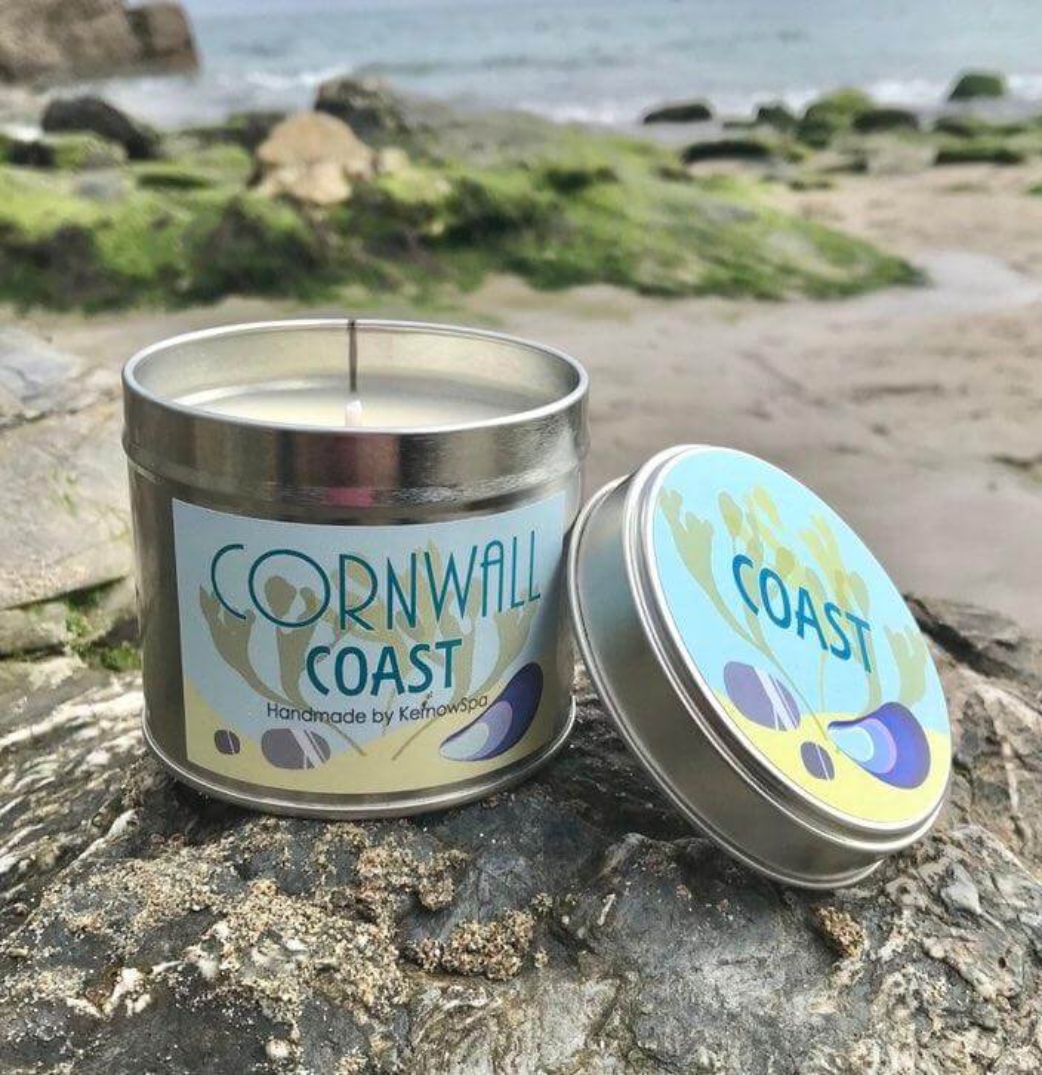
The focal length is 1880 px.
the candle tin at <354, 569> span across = 81 mm
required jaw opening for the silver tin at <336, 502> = 84 mm
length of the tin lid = 76 mm
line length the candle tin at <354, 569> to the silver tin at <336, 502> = 11 mm
